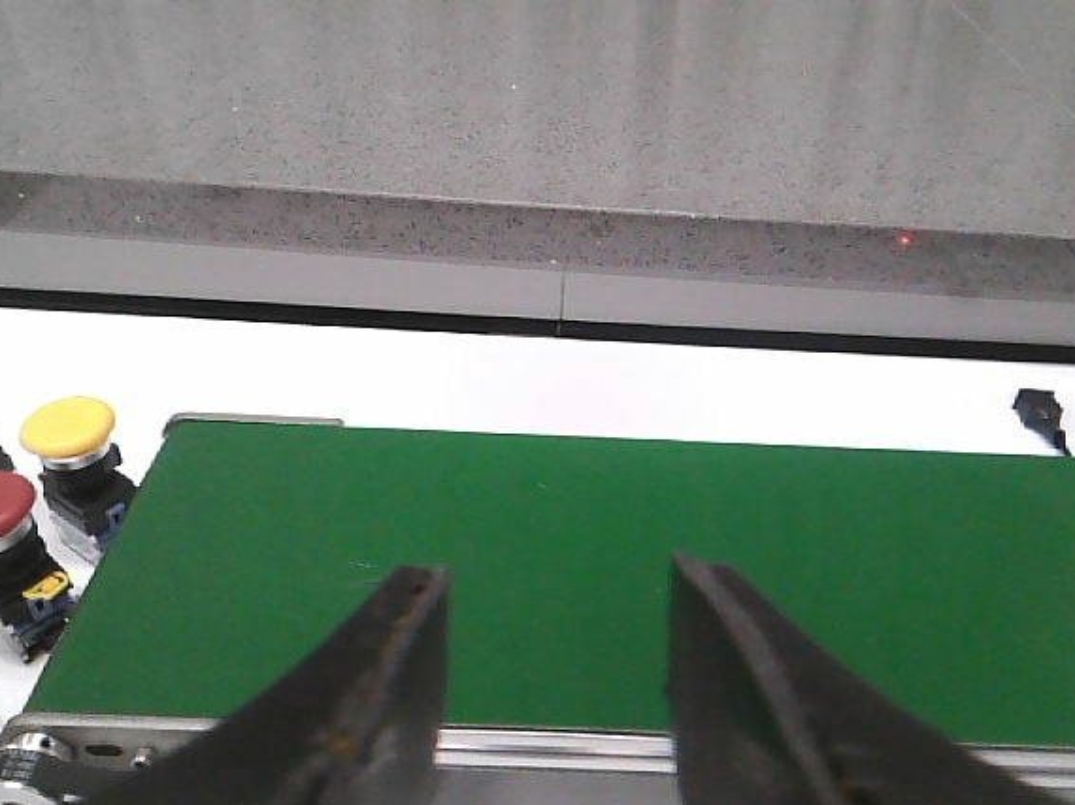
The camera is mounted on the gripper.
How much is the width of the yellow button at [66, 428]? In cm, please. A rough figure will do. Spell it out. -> Four centimetres
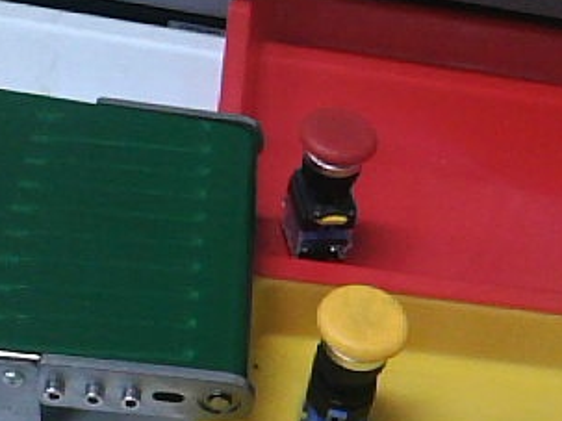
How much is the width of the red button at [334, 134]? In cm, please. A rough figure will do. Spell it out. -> Four centimetres
